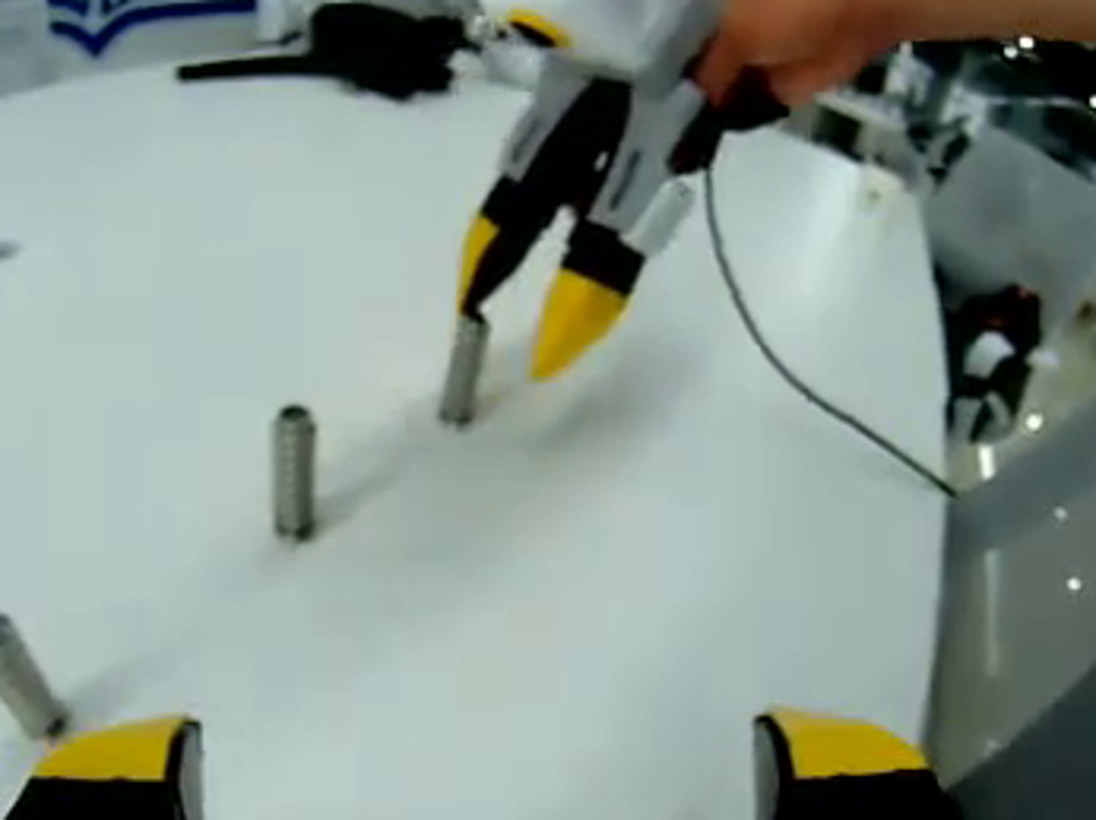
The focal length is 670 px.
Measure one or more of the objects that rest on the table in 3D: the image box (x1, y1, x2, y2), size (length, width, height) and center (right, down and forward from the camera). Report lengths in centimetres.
1. silver metal cylinder: [272, 405, 317, 541]; [1.2, 0.8, 5.7]; [-9.0, 2.7, 22.5] cm

